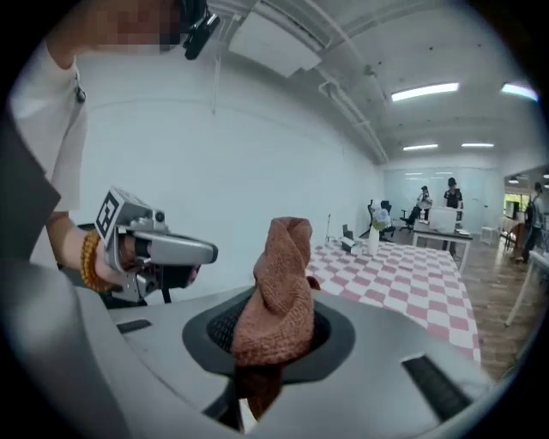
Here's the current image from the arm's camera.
greater camera distance (the spot at 376,129, the spot at 380,212):
The spot at 376,129.
the spot at 217,147 z-depth:
3.3 feet.
shallower of the spot at 293,108 and the spot at 158,169:
The spot at 158,169.
the spot at 371,159 camera distance:
10.4 feet.
3D dist the spot at 371,159 to the spot at 217,147:
14.0 feet.
